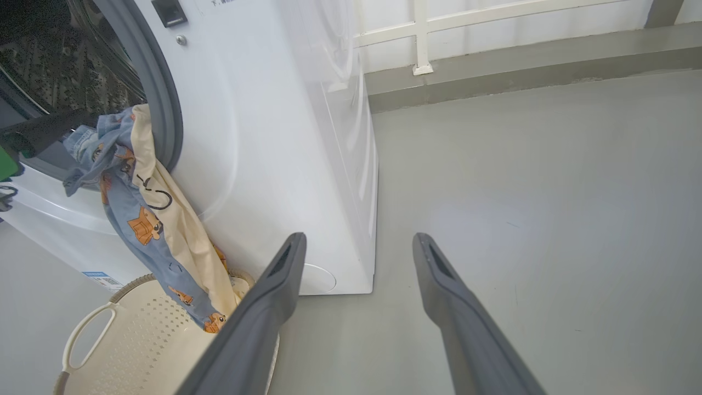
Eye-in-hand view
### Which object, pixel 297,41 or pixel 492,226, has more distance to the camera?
pixel 492,226

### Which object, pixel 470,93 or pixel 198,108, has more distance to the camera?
pixel 470,93

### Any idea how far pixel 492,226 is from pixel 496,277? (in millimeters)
111

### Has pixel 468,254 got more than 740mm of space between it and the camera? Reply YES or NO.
NO

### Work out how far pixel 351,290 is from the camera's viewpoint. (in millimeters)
443

